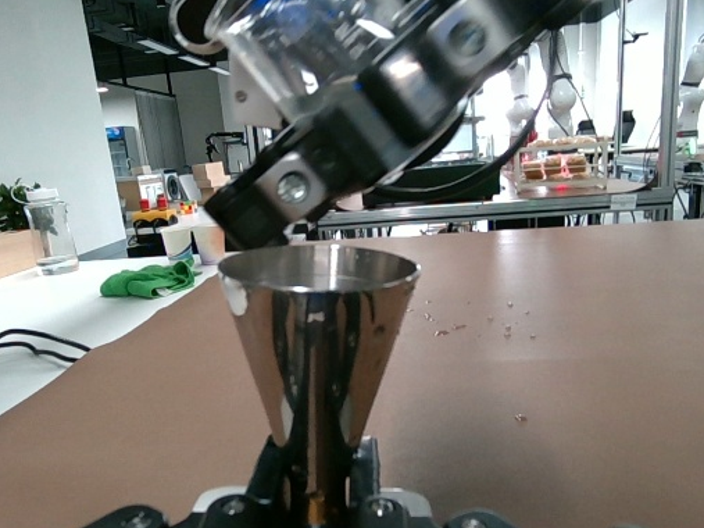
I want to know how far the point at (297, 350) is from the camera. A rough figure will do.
11 cm
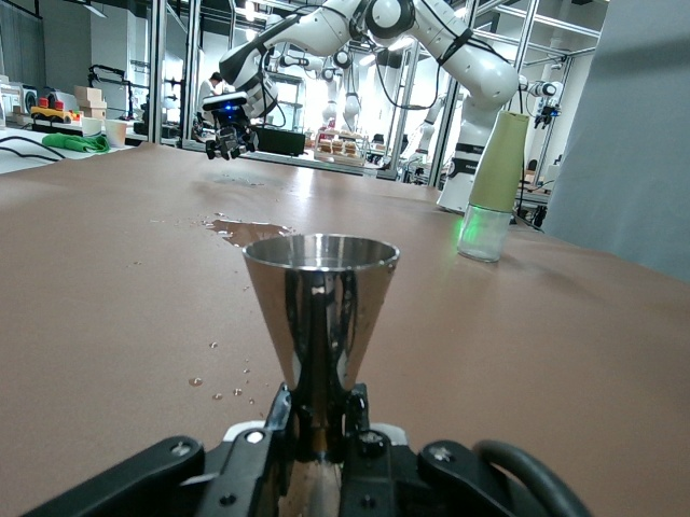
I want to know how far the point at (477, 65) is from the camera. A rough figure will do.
105 cm
